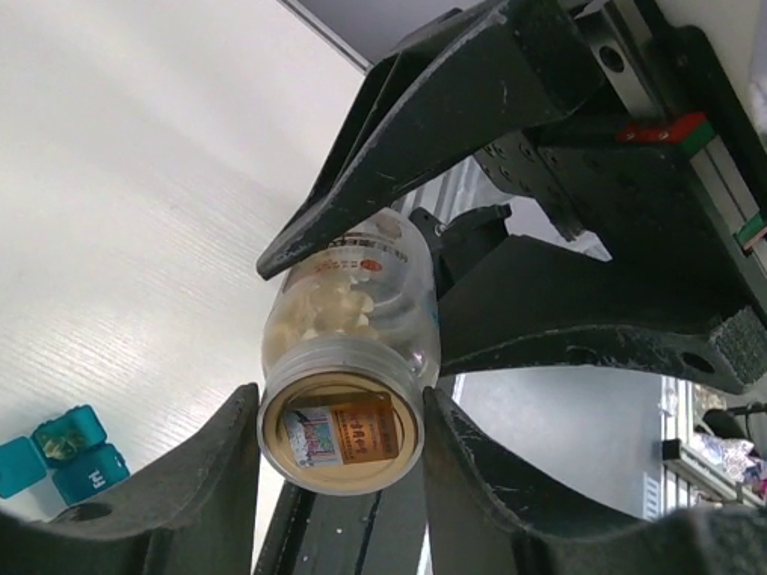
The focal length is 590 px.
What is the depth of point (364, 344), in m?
0.140
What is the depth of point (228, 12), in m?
0.574
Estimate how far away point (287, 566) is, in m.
0.453
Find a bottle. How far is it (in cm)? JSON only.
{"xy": [351, 346], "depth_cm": 13.8}
